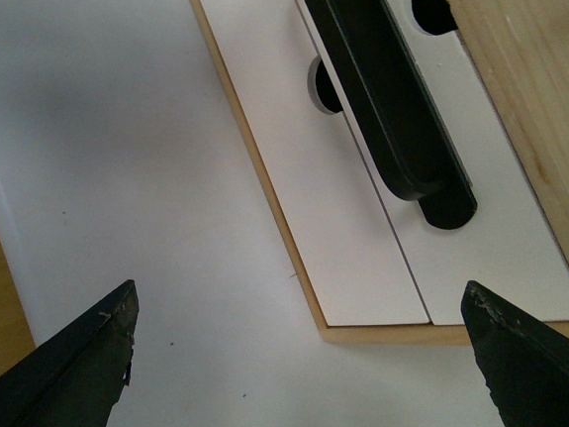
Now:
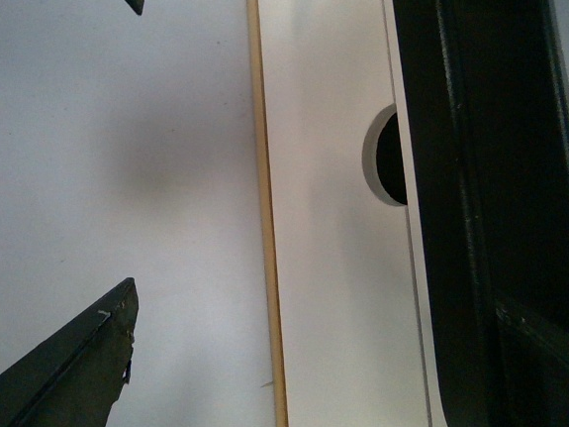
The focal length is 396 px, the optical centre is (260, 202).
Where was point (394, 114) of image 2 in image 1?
[320, 60]
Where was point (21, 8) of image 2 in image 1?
[56, 62]
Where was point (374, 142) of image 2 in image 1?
[313, 83]
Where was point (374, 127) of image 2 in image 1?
[311, 72]
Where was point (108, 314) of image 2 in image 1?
on the gripper
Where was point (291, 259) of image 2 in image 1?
[283, 180]
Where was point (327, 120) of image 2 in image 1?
[281, 80]
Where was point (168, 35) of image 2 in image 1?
[154, 57]
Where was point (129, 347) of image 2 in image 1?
on the gripper
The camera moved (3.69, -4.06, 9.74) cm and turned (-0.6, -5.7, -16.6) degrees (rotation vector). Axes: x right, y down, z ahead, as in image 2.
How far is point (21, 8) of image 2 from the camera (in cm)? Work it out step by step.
Same point in image 1: (56, 62)
Lens distortion: small
With the camera's turn undone = (56, 62) rotated by (0.6, 5.7, 16.6) degrees = (149, 18)
Disparity in x = 149 - 21 = 128 px
Pixels from centre = 149 - 260 = -111 px
Depth = (focal length * move right - pixels from centre * move ahead) / disparity = (396 * 3.69 - (-111) * 9.74) / 128 = (1461.24 - (-1081.14)) / 128 = 2542.38 / 128 = 19.9 cm
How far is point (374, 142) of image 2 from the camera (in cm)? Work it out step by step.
Same point in image 1: (313, 83)
Lens distortion: small
With the camera's turn undone = (313, 83) rotated by (0.6, 5.7, 16.6) degrees = (387, 102)
Disparity in y = 102 - 142 = -40 px
Pixels from centre = 102 - 202 = -100 px
Depth = (focal length * move down - pixels from centre * move ahead) / disparity = (396 * (-4.06) - (-100) * 9.74) / (-40) = (-1607.76 - (-974)) / (-40) = -633.76 / (-40) = 15.8 cm
